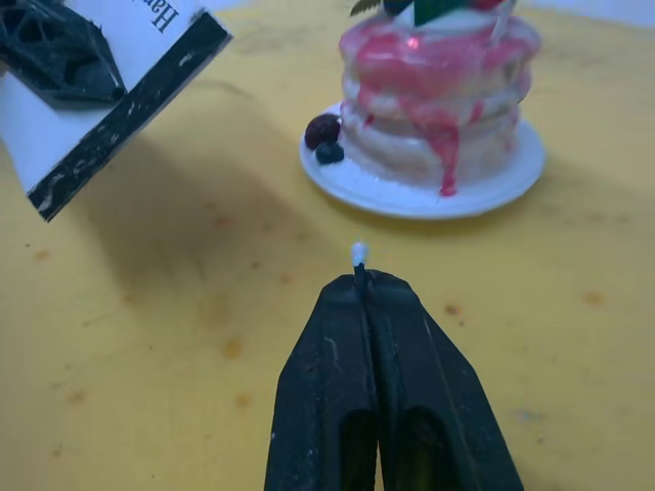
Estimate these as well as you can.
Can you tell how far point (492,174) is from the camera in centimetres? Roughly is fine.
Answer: 17
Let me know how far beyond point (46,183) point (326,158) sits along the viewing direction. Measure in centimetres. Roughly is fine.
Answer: 7
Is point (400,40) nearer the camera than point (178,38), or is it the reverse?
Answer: point (178,38)
